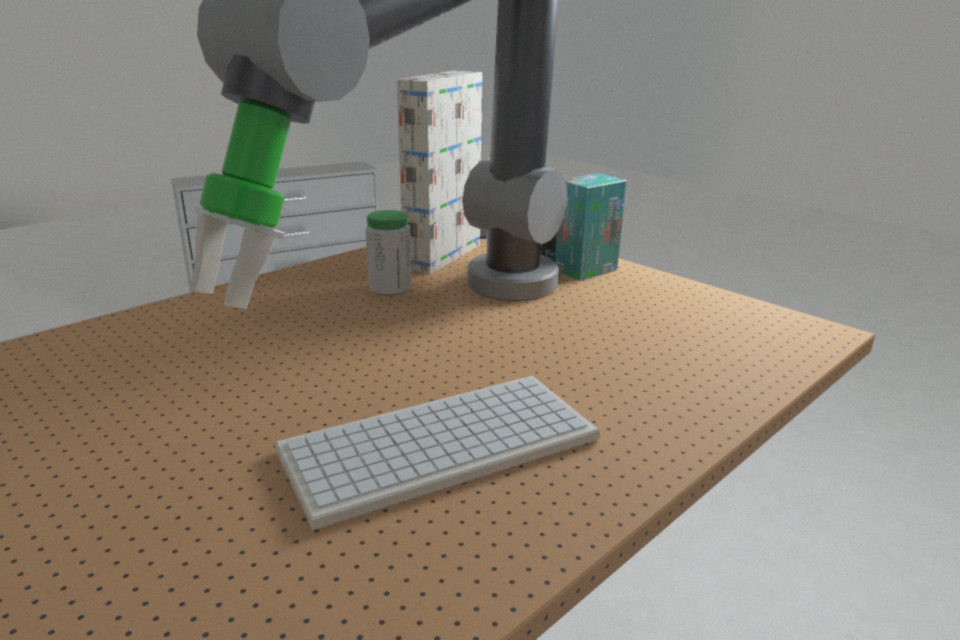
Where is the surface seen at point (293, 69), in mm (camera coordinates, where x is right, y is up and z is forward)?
(-164, 221, 626)

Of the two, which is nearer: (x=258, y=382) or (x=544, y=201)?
(x=258, y=382)

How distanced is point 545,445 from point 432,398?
0.535ft

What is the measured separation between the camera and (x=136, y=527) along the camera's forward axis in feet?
1.985

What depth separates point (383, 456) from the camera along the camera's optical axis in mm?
677

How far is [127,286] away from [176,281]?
23.4 centimetres

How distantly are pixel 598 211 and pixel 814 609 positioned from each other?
126.2 centimetres

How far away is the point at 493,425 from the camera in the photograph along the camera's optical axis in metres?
0.726

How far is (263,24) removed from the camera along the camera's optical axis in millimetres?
614

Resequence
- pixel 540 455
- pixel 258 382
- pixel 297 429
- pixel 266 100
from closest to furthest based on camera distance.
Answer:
pixel 266 100 → pixel 540 455 → pixel 297 429 → pixel 258 382

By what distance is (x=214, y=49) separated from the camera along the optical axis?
0.665m

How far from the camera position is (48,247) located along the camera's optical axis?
13.717 ft

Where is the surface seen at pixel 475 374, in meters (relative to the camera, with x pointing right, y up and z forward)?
(-0.005, -0.066, 0.860)

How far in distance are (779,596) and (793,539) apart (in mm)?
241

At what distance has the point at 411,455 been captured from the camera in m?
0.677

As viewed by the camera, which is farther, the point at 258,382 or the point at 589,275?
the point at 589,275

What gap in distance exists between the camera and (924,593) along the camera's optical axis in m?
1.805

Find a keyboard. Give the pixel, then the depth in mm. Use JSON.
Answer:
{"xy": [427, 448], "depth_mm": 690}
